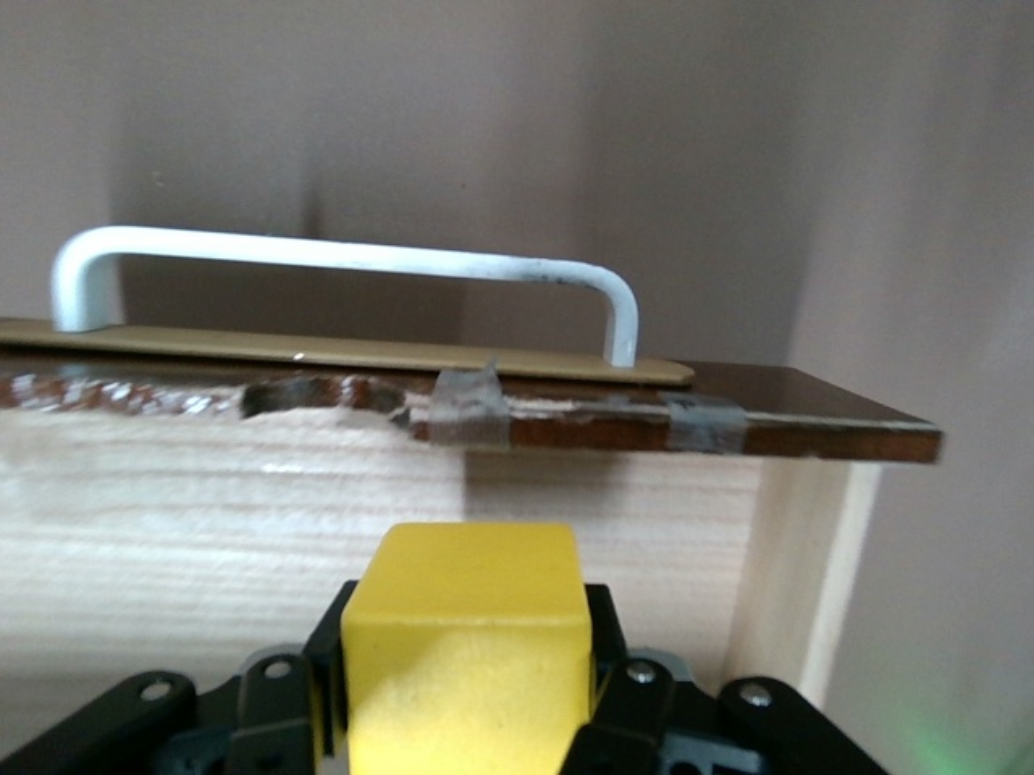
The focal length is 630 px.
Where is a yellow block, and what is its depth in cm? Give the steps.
Pixel: (469, 628)
Edge pixels: (344, 649), (590, 649)
Apparent size = 590 − 344 = 246 px
Real size ≈ 4.8 cm
Depth = focal length × real size ÷ apparent size = 630 × 4.8 ÷ 246 = 12.3 cm
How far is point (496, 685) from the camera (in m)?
0.121
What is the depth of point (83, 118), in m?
0.288
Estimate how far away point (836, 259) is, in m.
0.335
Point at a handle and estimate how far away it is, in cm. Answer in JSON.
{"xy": [84, 265], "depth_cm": 17.5}
